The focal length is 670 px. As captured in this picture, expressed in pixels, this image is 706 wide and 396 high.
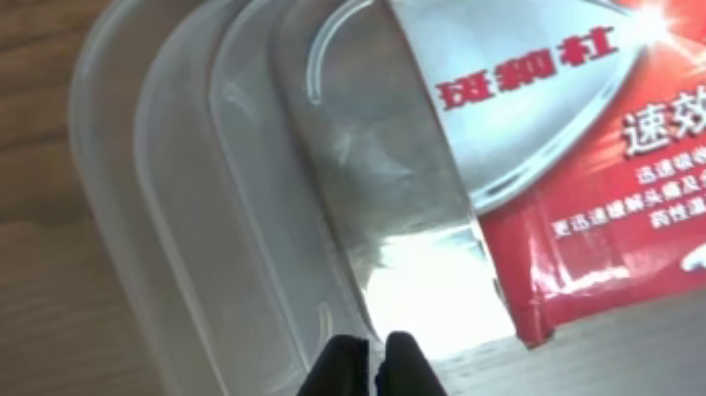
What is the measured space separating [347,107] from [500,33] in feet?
0.164

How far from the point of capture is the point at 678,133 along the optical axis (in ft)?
0.456

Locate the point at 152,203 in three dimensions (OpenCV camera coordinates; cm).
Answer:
(-5.4, 0.1, 17.9)

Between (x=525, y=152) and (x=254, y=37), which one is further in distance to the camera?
(x=254, y=37)

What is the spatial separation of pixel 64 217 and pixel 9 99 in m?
0.034

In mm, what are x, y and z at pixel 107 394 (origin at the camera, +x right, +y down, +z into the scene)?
(-71, 57, 198)

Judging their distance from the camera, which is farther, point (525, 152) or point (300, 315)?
point (300, 315)

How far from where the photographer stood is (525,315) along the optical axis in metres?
0.152

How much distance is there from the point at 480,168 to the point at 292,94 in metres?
0.055

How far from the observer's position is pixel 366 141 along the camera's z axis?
0.575 ft

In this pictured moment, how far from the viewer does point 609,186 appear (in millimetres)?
142

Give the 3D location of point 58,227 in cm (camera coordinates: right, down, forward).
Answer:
(-7.9, 0.8, 18.0)

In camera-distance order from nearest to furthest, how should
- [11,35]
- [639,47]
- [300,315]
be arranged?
[639,47] < [11,35] < [300,315]

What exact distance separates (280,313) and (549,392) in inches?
3.33

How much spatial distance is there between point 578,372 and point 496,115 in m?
0.101

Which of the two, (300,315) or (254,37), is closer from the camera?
(254,37)

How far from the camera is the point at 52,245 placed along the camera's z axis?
0.597 feet

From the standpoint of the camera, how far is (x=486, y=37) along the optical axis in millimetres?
135

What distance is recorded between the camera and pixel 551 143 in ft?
0.459

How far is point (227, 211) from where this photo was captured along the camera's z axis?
180 mm

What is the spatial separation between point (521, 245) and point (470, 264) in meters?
0.043

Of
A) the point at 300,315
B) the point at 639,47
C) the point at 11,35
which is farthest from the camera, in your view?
the point at 300,315

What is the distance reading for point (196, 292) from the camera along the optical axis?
0.618 feet
